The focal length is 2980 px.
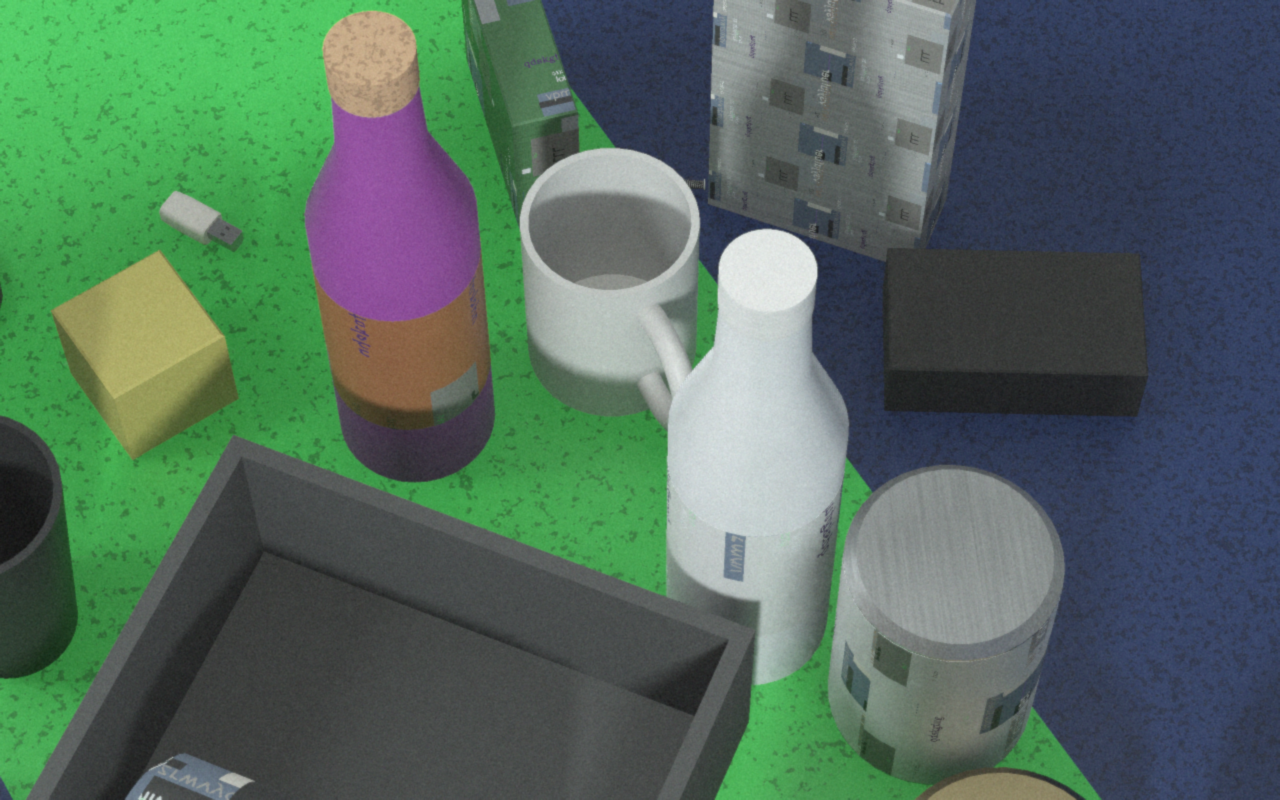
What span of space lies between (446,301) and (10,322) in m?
0.225

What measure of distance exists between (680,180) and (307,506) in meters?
0.183

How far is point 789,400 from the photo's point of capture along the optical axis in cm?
95.0

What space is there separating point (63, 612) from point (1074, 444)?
0.386 m

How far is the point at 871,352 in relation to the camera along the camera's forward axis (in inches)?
45.95

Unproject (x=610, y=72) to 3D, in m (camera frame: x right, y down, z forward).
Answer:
(-0.012, -0.136, 1.237)

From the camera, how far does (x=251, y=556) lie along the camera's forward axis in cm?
110.6

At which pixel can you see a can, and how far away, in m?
(942, 621), 0.983 m

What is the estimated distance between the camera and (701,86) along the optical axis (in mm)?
1234

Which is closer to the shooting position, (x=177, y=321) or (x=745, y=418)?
(x=745, y=418)

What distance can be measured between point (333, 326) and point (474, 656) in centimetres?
13.4

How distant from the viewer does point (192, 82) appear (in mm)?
1235

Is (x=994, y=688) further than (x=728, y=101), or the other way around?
(x=728, y=101)

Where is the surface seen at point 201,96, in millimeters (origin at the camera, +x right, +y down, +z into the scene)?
(-181, -125, 1231)

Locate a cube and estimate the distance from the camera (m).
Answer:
(146,354), 1.111 m

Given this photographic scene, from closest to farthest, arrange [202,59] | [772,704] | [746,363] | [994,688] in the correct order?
[746,363], [994,688], [772,704], [202,59]

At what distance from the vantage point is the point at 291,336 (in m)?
1.171

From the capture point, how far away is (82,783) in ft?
3.334

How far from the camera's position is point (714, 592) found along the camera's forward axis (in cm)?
103.6
